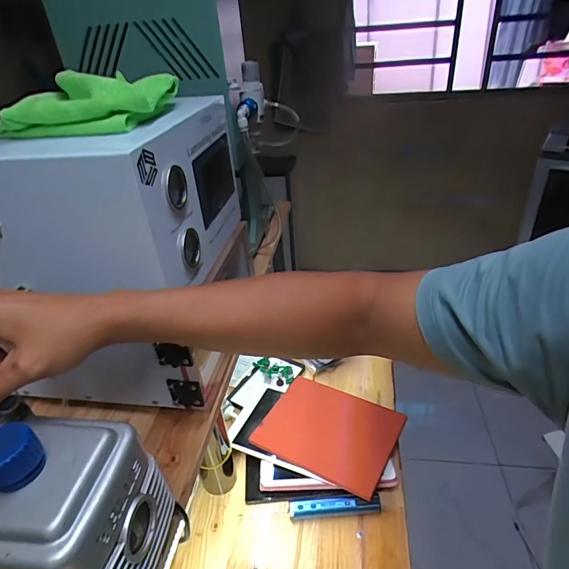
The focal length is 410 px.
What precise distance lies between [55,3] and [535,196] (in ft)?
4.861

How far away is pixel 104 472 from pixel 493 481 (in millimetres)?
1431

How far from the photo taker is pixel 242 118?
22.49 inches

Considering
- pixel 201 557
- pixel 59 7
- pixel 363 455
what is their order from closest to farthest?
pixel 59 7 < pixel 201 557 < pixel 363 455

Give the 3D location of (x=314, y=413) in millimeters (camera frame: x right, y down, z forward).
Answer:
(60, 255, 805)

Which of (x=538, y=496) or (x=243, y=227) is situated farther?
(x=538, y=496)

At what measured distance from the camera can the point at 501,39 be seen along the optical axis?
4.655 ft

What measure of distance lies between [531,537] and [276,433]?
3.198 ft

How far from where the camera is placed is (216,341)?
358mm

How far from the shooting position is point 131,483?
30.4cm

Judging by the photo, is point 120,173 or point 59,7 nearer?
point 120,173

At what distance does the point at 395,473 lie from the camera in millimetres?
710

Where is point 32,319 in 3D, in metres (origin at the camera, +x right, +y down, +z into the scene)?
(-0.186, 0.026, 0.304)

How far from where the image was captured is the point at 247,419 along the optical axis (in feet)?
2.754

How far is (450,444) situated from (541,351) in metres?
1.371

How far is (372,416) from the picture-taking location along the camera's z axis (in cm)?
77.6

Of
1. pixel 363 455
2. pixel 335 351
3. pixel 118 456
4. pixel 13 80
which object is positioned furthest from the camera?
pixel 13 80

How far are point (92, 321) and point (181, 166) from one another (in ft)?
0.625

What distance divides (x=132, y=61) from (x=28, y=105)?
0.277 meters

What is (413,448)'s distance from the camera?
1469 mm

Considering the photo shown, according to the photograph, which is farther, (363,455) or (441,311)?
(363,455)

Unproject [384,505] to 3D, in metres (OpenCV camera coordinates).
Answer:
(0.168, 0.373, 0.689)

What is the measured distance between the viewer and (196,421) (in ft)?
1.674
